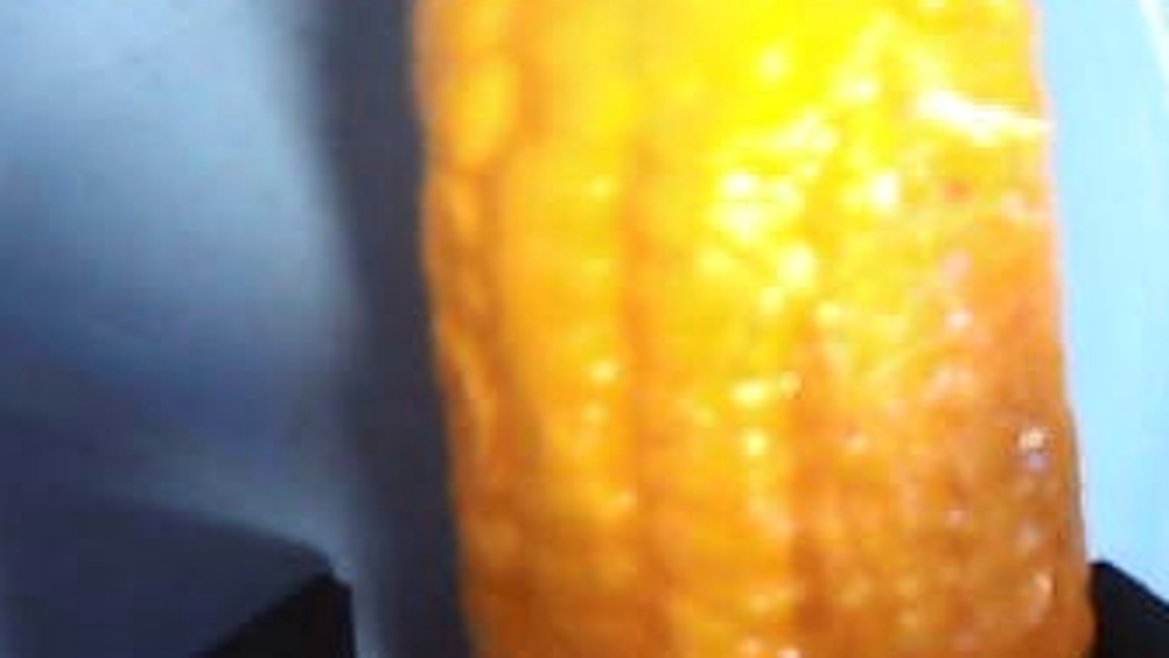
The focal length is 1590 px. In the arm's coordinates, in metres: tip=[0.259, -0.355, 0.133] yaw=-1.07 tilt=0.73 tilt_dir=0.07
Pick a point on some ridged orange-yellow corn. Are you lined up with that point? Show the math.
Ridged orange-yellow corn: pixel (736, 215)
Going straight down, the gripper lands at: (731, 614)
Error right in the image ~ -0.011 m
Error up in the image ~ 0.022 m
Image right, in the arm's axes = (cos(yaw), sin(yaw)) = (cos(-1.07), sin(-1.07)) = (0.480, -0.877)
Image up, in the arm's axes = (-sin(yaw), cos(yaw)) = (0.877, 0.480)
Move = error right * image right + error up * image up = -0.011 * (0.480, -0.877) + 0.022 * (0.877, 0.480) = (0.014, 0.020) m
New position = tip + move = (0.259, -0.355) + (0.014, 0.020) = (0.273, -0.335) m
Length of the move = sqrt(0.014**2 + 0.020**2) = 0.024 m
Lined up (within 0.02 m)? 0.024 >= 0.02, so no
